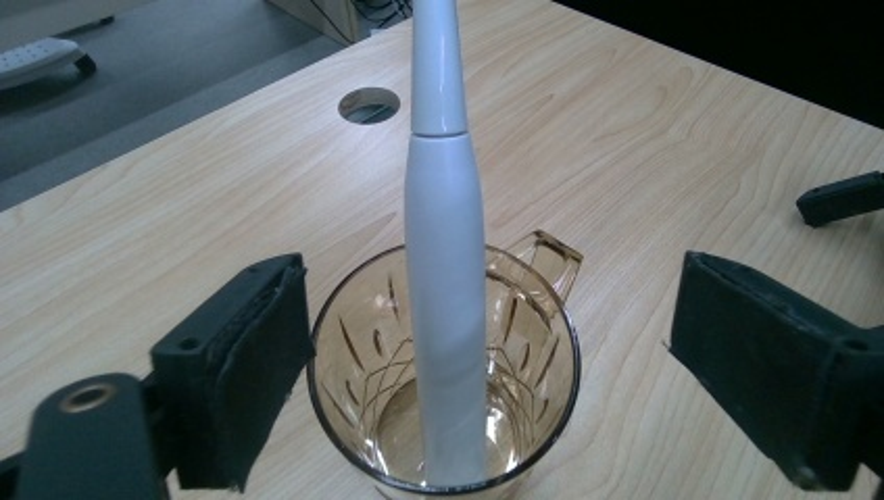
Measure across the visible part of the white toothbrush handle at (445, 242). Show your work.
True size ≈ 2.3 cm
Endpoints: (405, 242), (484, 242)
Apparent size = 484 - 405 = 79 px
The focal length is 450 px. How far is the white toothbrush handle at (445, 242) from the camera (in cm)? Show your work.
Depth = focal length * true size / apparent size = 450 * 2.3 / 79 = 13.1 cm
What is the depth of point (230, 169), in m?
0.320
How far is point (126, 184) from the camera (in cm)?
31.2
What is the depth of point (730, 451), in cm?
20.3
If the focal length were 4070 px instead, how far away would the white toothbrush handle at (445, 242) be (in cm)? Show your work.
Depth = focal length * true size / apparent size = 4070 * 2.3 / 79 = 118.5 cm
